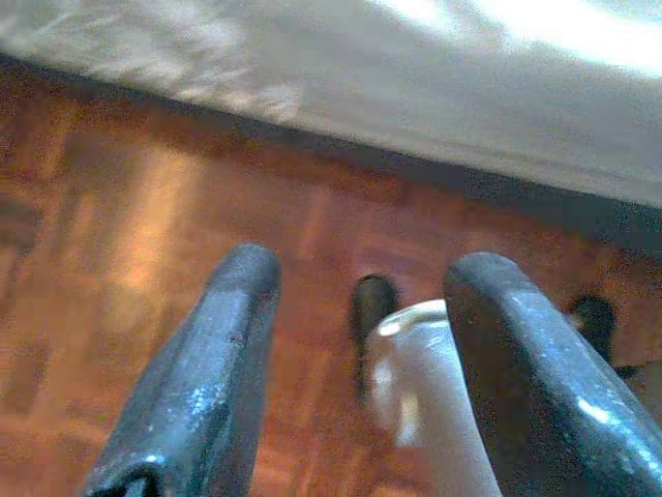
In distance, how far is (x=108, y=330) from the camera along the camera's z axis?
70.2 centimetres

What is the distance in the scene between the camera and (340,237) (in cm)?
67.6

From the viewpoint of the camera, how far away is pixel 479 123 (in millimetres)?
341

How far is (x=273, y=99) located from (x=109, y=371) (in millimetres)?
569

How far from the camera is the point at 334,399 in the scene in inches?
26.63

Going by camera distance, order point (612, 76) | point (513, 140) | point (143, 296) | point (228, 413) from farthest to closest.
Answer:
point (143, 296) → point (513, 140) → point (612, 76) → point (228, 413)

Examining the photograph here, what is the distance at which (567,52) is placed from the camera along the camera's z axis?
260mm

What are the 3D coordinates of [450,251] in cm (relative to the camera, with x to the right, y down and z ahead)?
(19.2, 0.7, 66.7)

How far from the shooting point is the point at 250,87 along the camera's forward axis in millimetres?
382

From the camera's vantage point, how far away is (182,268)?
27.24 inches

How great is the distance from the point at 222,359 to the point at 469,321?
0.184 feet

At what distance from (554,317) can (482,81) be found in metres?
0.266

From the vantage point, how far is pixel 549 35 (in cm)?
25.7

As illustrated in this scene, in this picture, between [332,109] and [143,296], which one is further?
[143,296]

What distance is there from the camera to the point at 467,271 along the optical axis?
0.309ft

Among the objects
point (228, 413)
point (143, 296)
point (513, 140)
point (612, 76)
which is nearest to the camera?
point (228, 413)

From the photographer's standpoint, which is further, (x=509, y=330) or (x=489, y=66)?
(x=489, y=66)

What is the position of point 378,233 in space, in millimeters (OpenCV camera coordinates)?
(75, -21, 672)

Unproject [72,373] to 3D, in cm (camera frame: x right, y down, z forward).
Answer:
(-44.4, 21.8, 70.8)

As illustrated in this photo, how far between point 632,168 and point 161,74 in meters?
0.433

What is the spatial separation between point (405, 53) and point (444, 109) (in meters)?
0.065

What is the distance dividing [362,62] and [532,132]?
148mm

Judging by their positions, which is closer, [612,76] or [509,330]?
[509,330]
